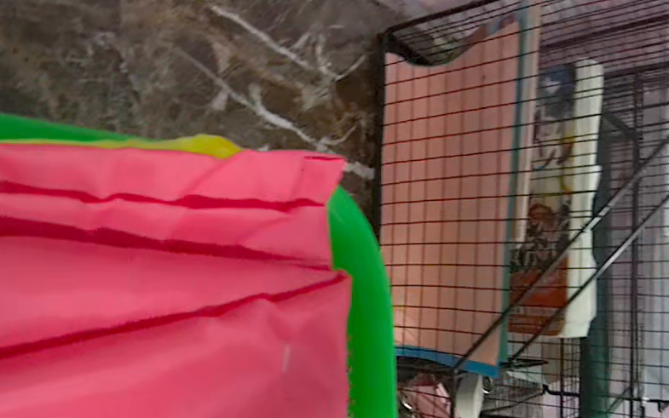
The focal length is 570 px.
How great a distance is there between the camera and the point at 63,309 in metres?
0.136

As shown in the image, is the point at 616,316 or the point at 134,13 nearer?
the point at 134,13

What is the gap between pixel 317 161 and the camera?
194 millimetres

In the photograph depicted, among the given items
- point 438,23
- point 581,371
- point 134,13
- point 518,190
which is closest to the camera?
point 134,13

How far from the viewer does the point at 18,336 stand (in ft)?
0.427

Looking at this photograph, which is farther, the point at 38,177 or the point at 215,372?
the point at 215,372

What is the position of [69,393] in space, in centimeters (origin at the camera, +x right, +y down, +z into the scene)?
(-6.3, 4.2, 13.5)

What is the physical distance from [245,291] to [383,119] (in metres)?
0.288

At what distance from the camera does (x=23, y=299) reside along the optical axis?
0.129 metres

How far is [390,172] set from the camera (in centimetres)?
43.7

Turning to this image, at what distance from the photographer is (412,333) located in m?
0.404

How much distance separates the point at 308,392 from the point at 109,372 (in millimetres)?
74

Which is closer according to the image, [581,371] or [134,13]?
[134,13]

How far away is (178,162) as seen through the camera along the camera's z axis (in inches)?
6.20

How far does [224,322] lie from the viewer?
169 millimetres

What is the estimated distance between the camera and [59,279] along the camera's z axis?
135 millimetres

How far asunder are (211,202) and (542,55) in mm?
369

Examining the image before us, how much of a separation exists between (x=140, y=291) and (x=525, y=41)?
0.320 meters

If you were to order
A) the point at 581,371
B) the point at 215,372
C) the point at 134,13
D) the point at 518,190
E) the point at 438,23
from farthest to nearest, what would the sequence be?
the point at 581,371, the point at 438,23, the point at 518,190, the point at 134,13, the point at 215,372

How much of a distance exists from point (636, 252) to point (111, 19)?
445 millimetres

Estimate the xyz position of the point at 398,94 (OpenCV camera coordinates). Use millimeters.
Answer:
(49, -77, 442)

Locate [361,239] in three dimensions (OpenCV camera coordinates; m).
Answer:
(0.013, 0.014, 0.256)

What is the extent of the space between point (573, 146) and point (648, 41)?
9.8 cm
